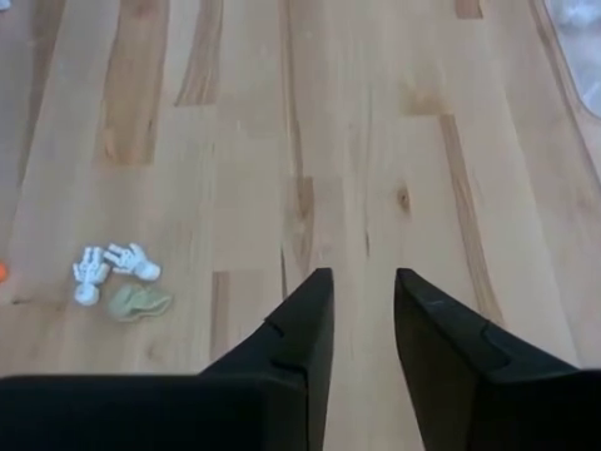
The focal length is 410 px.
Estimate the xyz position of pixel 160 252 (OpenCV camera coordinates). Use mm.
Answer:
(-88, 17, 268)

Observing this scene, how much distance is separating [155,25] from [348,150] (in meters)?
0.19

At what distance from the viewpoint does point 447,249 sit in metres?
0.26

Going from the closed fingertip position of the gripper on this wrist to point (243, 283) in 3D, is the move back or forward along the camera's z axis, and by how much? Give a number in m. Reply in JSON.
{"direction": "forward", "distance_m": 0.150}

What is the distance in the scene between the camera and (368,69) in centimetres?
31.5

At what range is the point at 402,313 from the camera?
94mm

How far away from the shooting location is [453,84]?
0.31m

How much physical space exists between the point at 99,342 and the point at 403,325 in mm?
216

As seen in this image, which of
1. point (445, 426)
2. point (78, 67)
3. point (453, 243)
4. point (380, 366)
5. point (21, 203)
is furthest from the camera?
point (78, 67)

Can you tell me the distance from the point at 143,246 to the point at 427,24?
0.923 ft

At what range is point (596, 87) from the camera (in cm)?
30.0

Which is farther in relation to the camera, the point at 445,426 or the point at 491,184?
the point at 491,184

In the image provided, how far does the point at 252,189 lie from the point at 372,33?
16.8 centimetres

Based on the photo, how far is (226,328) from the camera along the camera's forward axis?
0.25 m

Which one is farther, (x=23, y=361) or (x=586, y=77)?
(x=586, y=77)

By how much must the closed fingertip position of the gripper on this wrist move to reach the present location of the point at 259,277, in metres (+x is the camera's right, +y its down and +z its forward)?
(-0.044, 0.015, 0.151)

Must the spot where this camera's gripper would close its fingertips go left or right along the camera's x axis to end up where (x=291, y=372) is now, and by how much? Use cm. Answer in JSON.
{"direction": "left", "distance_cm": 2.0}

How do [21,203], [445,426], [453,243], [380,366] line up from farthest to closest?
[21,203], [453,243], [380,366], [445,426]

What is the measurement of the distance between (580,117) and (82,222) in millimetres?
365

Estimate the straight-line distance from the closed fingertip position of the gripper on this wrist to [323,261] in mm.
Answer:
153

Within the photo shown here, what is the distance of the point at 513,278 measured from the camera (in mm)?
251

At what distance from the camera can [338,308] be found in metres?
0.25

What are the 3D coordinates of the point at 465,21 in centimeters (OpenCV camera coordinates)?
(13.9, -17.1, 33.0)

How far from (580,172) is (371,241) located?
162mm

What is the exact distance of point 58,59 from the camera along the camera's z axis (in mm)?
330

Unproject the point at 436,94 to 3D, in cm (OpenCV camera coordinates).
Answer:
(10.4, -10.0, 30.4)

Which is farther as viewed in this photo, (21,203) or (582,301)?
(21,203)
